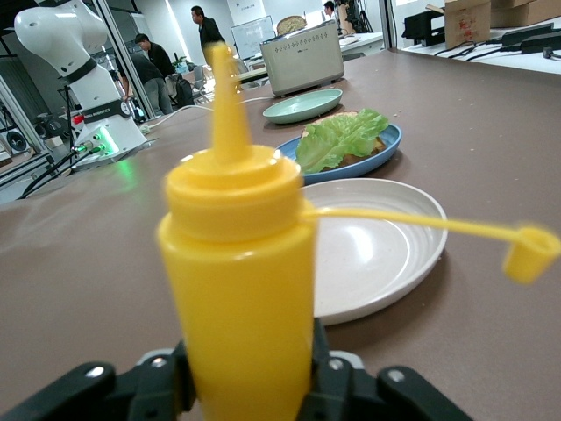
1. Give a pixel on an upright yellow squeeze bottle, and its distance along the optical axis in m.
<240, 263>, 0.083 m
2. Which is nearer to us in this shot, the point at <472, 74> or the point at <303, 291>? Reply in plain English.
The point at <303, 291> is closer to the camera.
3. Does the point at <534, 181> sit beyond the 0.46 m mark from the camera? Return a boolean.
False
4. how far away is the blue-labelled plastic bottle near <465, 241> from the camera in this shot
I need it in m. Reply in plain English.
I can't see the blue-labelled plastic bottle here.
